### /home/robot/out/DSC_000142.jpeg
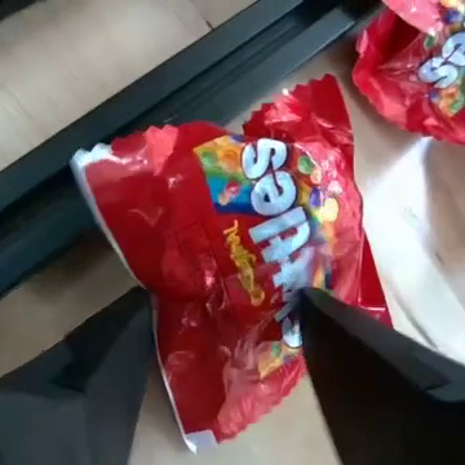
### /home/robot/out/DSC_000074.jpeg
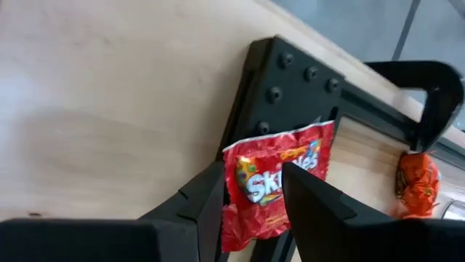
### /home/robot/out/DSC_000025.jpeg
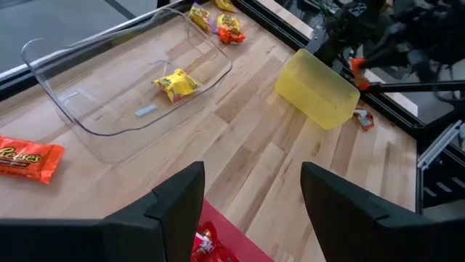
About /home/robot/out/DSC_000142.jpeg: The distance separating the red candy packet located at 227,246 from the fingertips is 0.029 m.
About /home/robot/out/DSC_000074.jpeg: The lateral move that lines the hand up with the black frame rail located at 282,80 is 0.017 m to the right.
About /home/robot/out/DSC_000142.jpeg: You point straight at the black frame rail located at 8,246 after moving 0.047 m to the left and 0.024 m up.
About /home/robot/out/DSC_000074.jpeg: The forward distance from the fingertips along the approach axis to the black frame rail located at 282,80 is 0.039 m.
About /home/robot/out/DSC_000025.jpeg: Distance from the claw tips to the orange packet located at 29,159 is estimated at 0.334 m.
